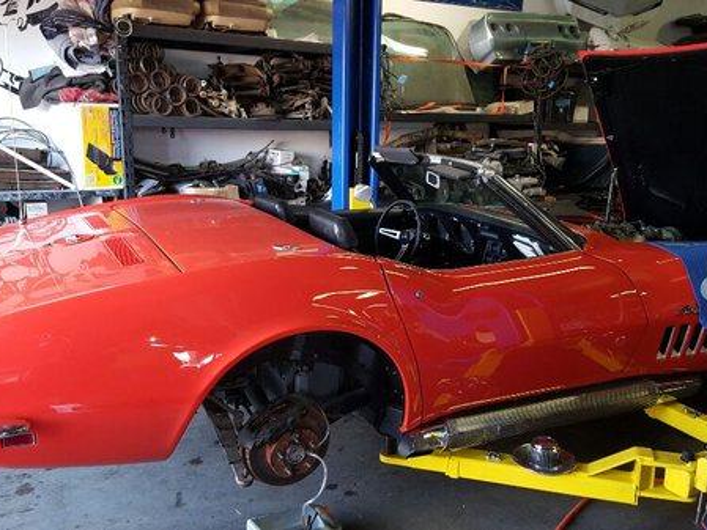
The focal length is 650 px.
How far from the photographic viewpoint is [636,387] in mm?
2552

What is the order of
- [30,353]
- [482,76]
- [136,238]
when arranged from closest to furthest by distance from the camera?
[30,353], [136,238], [482,76]

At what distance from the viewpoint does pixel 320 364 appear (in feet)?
6.95

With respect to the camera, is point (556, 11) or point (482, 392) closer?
point (482, 392)

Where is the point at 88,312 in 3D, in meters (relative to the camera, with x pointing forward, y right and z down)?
(1.64, -0.66, 0.12)

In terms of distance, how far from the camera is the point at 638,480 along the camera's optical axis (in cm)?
211

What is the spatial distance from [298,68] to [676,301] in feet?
11.9

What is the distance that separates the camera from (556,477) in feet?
7.07

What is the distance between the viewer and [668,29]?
825cm

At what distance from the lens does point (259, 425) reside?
1958 mm

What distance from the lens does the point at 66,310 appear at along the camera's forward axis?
1637 mm

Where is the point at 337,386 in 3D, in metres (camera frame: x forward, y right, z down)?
(2.20, -0.05, 0.41)

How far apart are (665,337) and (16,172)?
3669 mm

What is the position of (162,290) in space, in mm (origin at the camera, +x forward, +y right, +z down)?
(1723, -502, 66)

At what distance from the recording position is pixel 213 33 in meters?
4.58

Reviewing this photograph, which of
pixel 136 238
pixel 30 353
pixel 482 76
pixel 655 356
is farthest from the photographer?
pixel 482 76

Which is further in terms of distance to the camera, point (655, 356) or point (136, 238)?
point (655, 356)

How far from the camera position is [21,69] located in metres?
4.55

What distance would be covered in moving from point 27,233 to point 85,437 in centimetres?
99

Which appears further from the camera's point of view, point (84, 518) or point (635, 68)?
point (635, 68)

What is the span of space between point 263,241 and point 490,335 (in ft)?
2.63

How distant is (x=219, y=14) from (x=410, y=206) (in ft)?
8.00

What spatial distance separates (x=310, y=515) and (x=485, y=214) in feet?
4.76
